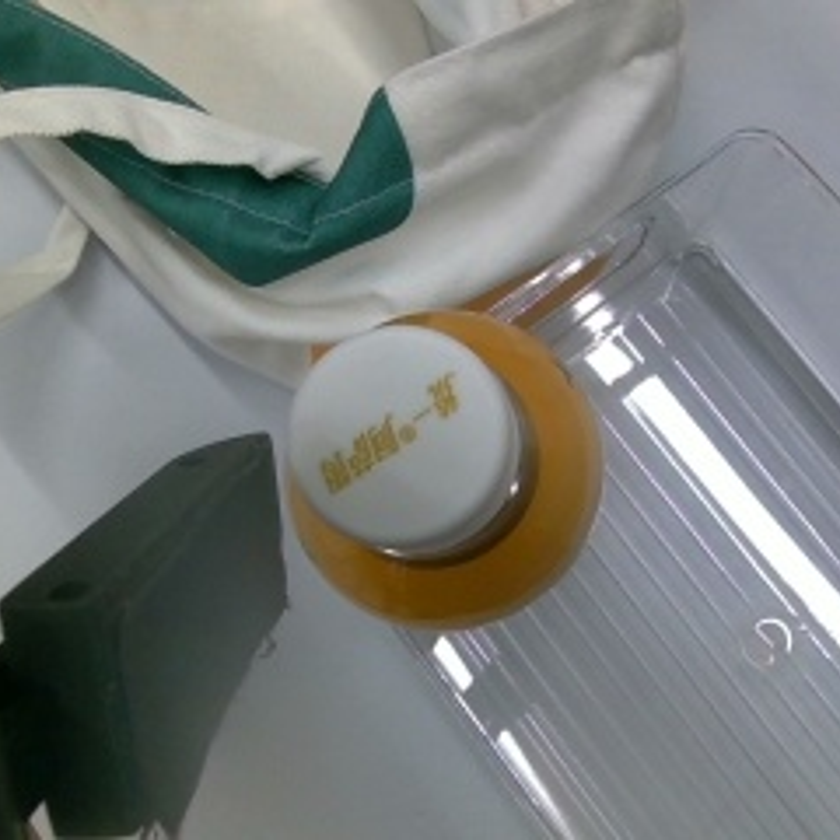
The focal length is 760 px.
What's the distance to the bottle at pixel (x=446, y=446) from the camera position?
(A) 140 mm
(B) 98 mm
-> (B) 98 mm
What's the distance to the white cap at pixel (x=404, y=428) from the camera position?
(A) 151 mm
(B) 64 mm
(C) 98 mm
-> (C) 98 mm
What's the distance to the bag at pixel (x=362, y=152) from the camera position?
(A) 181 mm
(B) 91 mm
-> (A) 181 mm
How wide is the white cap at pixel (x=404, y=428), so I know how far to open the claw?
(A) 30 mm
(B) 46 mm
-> (A) 30 mm
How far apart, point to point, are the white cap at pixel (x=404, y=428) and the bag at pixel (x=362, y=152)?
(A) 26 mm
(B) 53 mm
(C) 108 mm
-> (C) 108 mm
